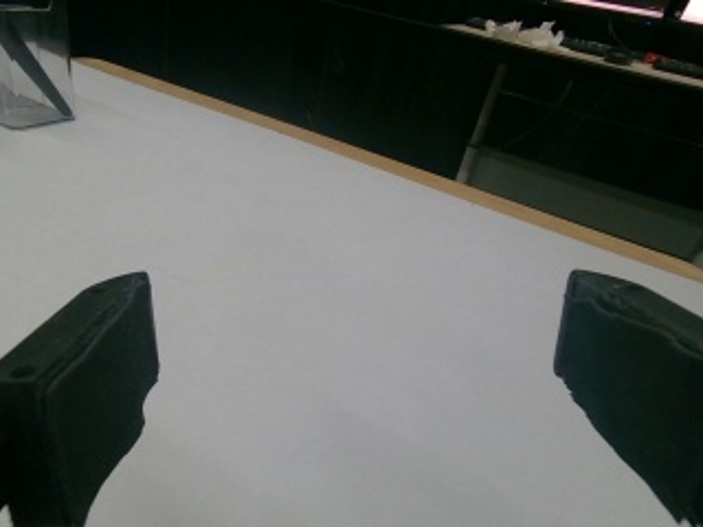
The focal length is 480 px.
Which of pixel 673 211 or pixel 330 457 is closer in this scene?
pixel 330 457

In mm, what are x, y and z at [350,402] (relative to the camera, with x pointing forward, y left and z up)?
(199, 1, -58)

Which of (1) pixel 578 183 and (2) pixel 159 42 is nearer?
(2) pixel 159 42

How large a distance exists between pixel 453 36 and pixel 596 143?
0.756m

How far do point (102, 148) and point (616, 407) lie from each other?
38.4 centimetres

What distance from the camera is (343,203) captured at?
1.199 feet

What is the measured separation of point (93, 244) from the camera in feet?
0.821

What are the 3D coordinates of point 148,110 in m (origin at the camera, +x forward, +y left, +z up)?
(0.455, 0.201, 0.151)

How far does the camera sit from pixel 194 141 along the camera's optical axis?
409mm

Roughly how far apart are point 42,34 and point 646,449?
43.8cm

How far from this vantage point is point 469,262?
32.8cm

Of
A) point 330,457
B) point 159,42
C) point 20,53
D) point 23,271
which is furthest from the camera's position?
point 159,42

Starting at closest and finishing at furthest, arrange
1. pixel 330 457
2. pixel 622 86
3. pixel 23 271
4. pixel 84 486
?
pixel 84 486 → pixel 330 457 → pixel 23 271 → pixel 622 86

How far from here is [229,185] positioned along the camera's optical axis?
35.0cm

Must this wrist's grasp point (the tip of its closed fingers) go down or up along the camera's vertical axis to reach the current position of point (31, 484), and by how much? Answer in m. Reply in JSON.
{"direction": "down", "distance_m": 0.022}

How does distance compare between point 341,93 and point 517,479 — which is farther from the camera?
point 341,93

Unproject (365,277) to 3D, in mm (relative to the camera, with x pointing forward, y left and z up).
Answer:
(283, -8, -8)

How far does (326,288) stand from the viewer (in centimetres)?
26.4

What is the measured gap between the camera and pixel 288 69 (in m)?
1.553

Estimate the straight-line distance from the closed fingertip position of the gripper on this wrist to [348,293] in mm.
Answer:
154

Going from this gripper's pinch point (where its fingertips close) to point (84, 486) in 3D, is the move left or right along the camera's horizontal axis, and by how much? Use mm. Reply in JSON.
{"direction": "left", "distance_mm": 37}

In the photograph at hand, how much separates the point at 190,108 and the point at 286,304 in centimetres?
33.2

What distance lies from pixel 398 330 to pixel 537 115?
62.40 inches

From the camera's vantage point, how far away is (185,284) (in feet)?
0.785

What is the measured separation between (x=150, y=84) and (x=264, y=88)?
1.036m

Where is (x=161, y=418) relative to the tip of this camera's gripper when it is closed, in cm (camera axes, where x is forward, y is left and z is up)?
(5.7, 6.9, -5.0)

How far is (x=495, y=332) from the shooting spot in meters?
0.266
